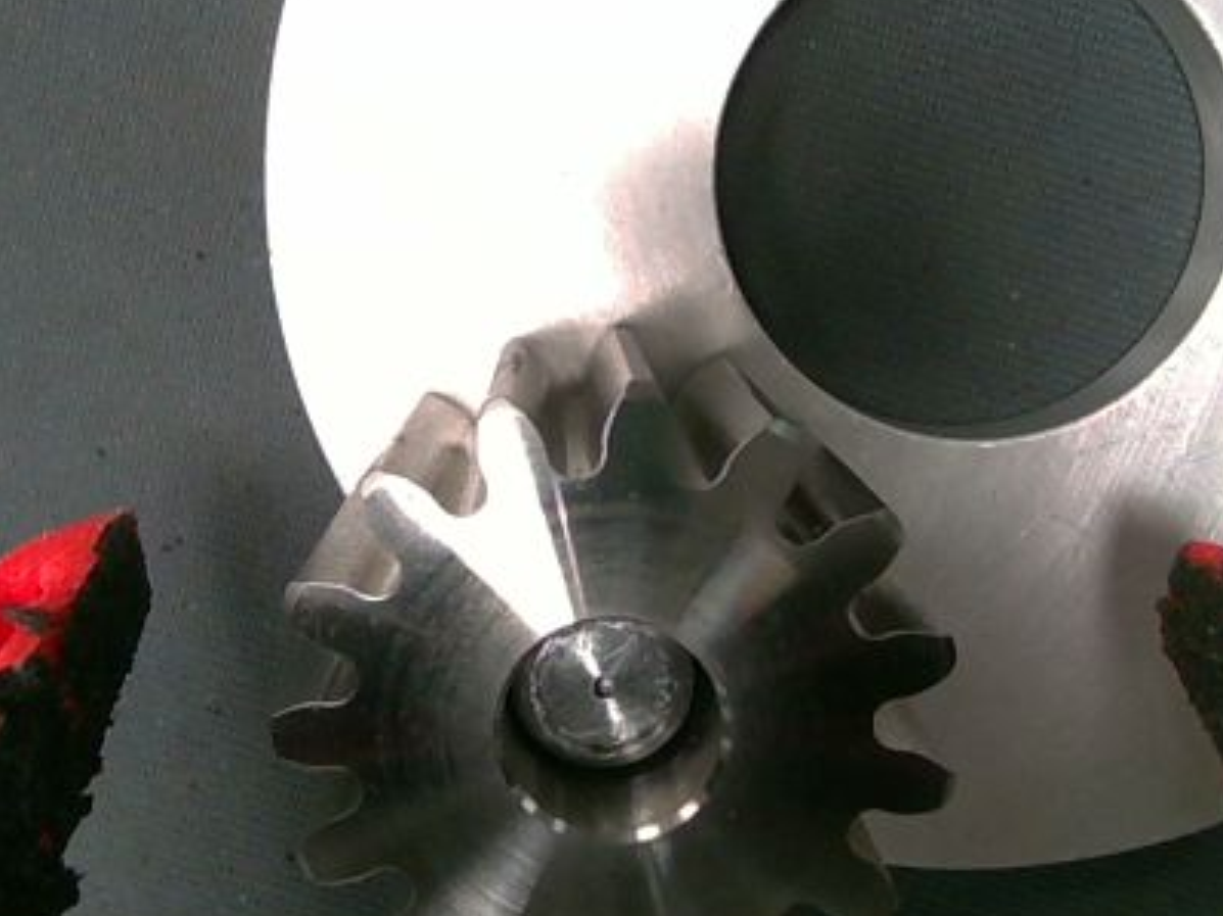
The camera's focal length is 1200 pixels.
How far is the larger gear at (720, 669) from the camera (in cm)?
8.7
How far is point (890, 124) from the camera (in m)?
0.121
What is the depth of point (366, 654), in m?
0.085
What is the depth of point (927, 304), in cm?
12.2
